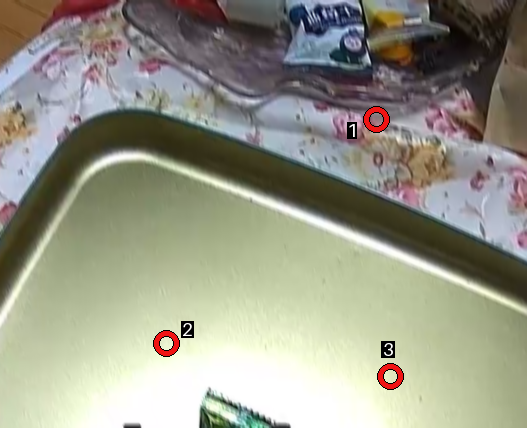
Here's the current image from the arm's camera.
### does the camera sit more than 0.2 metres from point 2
Yes.

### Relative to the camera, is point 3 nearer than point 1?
Yes.

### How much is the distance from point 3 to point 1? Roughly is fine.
~0.15 metres.

